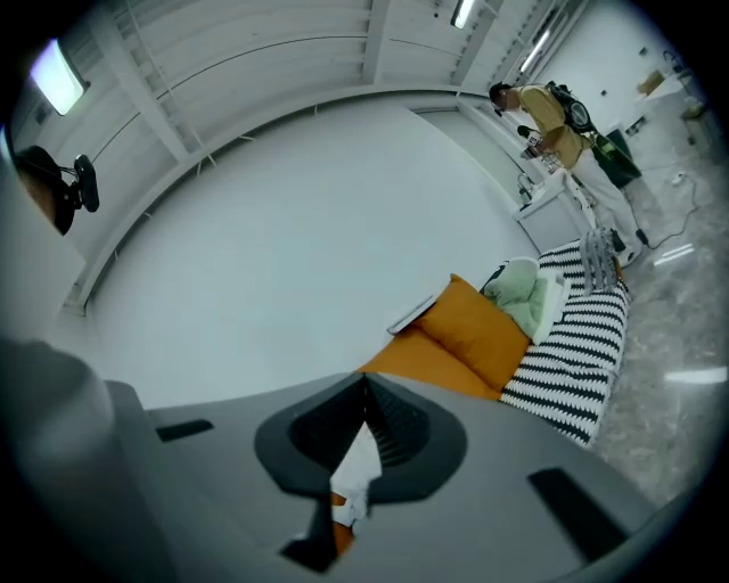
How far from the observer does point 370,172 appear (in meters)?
1.006

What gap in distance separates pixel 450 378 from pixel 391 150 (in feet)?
4.765

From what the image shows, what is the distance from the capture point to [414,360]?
653 mm

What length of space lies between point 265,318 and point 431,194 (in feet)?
3.984

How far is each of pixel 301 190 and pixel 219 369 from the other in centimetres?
109.0

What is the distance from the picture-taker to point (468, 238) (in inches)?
38.24

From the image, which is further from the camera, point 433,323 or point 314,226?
point 314,226

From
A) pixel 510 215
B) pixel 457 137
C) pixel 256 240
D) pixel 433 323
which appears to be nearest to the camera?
pixel 433 323

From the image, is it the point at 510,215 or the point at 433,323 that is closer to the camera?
the point at 433,323

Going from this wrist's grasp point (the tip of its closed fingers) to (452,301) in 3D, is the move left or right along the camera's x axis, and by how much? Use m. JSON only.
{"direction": "right", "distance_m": 0.387}

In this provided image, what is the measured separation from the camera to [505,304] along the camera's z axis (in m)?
0.669

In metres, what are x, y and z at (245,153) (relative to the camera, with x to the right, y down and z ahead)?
(-0.922, -1.030, 0.972)

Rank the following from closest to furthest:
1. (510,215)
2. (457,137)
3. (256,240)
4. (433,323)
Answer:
(433,323), (256,240), (510,215), (457,137)

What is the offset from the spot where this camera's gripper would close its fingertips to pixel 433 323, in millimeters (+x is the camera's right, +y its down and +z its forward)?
(289, 102, 569)

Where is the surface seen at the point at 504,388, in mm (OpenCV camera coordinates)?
(543, 401, 507)

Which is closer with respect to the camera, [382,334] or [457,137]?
[382,334]

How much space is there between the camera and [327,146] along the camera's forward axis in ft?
3.394

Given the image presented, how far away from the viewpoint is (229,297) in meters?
0.756

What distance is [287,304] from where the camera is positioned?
2.572 ft

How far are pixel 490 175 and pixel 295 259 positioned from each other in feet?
5.582

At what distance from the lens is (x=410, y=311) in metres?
0.828

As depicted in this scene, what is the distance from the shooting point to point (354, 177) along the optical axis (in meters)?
0.986

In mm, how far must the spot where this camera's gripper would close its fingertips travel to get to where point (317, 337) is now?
718

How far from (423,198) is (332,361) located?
1.073 meters

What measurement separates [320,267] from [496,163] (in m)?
2.370

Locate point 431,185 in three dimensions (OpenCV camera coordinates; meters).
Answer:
(0.449, -0.691, 1.035)

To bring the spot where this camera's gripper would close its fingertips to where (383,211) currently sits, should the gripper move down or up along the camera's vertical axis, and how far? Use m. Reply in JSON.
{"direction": "up", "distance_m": 0.487}
